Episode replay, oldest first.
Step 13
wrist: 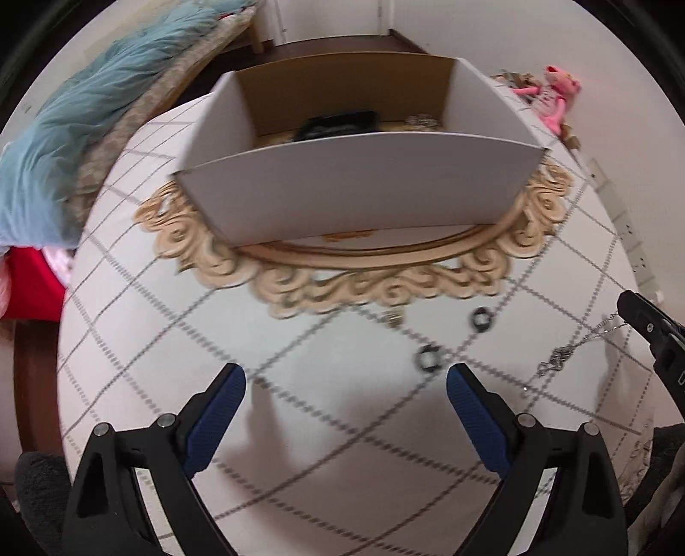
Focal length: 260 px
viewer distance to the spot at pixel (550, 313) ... 13.0 cm.
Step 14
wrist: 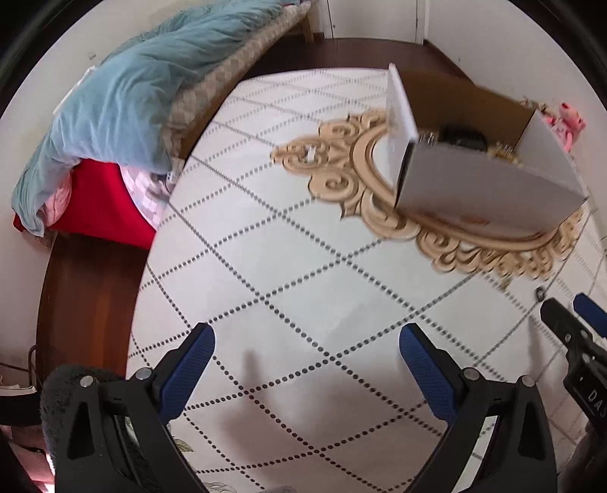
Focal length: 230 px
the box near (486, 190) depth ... 11.9 cm.
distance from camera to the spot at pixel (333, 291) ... 15.4 cm.
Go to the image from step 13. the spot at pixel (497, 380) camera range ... 12.0 cm.
